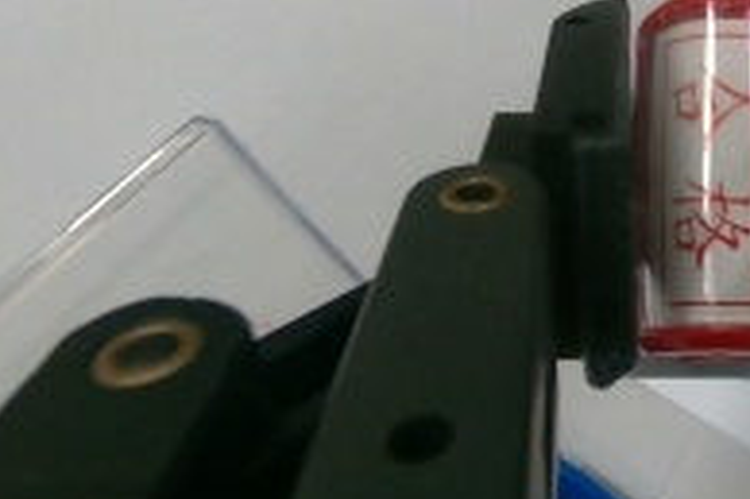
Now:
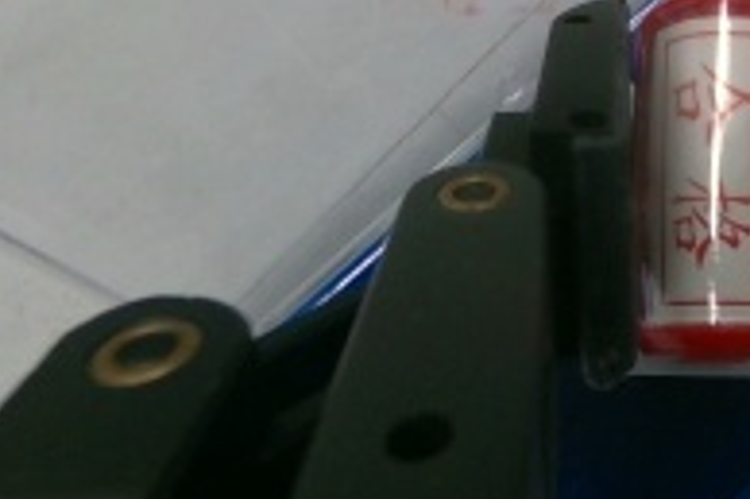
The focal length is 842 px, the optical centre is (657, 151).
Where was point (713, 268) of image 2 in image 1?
moved
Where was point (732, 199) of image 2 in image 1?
moved
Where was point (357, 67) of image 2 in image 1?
out of view
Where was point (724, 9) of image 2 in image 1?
moved
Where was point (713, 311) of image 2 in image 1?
moved
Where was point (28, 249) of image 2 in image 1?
out of view
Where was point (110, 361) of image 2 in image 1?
on the gripper
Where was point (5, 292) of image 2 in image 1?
out of view
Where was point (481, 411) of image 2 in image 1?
on the gripper
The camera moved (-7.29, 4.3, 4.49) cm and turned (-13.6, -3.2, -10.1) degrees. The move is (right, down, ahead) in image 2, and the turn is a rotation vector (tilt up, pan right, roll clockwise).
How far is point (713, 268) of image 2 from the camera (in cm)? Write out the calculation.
In image 1: it moved, so can't triangulate
Depth ~ 10.1 cm
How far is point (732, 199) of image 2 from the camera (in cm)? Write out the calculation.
In image 1: it moved, so can't triangulate
Depth ~ 10.2 cm
